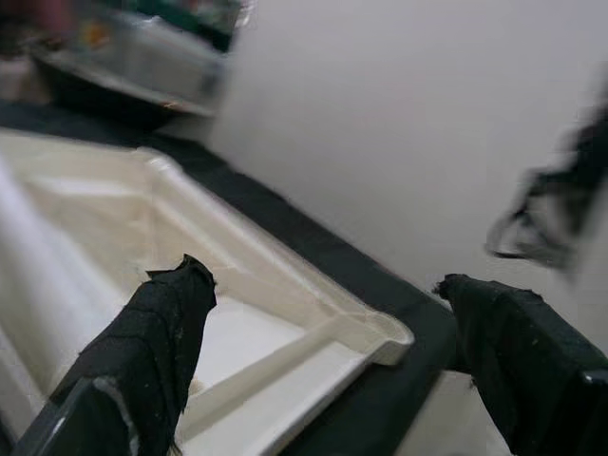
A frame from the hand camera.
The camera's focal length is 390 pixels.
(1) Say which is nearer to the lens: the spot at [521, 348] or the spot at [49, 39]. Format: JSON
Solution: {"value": "spot at [521, 348]"}
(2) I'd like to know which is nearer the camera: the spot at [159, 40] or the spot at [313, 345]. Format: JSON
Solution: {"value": "spot at [313, 345]"}
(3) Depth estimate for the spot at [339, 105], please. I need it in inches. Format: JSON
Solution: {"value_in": 34.2}
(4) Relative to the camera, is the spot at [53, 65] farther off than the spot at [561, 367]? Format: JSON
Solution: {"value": true}
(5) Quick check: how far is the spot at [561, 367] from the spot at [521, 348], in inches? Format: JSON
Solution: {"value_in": 0.4}
